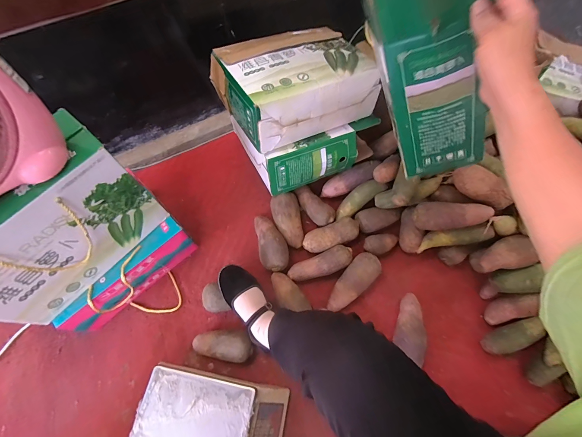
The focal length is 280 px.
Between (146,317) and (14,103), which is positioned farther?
(146,317)

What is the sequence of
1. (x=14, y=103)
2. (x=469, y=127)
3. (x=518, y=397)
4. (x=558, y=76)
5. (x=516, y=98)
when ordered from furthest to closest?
1. (x=558, y=76)
2. (x=518, y=397)
3. (x=469, y=127)
4. (x=14, y=103)
5. (x=516, y=98)

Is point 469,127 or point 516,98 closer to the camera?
point 516,98

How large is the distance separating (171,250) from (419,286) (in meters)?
0.673

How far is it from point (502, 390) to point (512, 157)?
2.169 feet

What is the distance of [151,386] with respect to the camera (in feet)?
1.961

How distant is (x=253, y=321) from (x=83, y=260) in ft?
1.231

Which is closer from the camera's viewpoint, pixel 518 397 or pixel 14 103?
pixel 14 103

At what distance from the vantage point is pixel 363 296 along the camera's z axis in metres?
0.761

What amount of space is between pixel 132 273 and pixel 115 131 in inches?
17.64

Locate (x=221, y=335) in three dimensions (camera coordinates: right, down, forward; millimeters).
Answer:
(-172, 289, 692)

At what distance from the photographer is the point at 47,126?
43.4 cm

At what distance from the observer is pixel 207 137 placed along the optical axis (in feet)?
3.257

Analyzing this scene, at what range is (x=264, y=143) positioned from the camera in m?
0.675

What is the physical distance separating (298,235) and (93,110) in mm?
646

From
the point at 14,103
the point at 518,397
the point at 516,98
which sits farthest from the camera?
the point at 518,397

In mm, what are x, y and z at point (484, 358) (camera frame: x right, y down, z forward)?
(487, 353, 706)

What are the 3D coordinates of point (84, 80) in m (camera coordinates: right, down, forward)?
(-0.514, -0.345, 0.699)

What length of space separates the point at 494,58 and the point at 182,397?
76.9 centimetres

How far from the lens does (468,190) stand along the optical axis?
28.45 inches

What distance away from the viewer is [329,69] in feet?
2.213

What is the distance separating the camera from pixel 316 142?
2.426 ft

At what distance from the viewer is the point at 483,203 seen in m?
0.709
